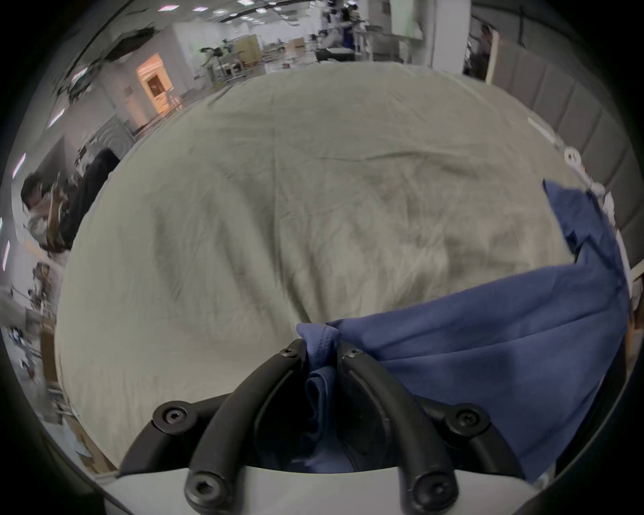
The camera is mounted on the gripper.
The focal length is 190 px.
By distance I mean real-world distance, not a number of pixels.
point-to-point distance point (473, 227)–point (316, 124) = 8.5 in.
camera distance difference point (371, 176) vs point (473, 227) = 1.3 in.
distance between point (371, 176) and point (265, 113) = 10.1 in.
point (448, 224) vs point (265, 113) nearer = Point (448, 224).
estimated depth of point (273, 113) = 10.0 in.
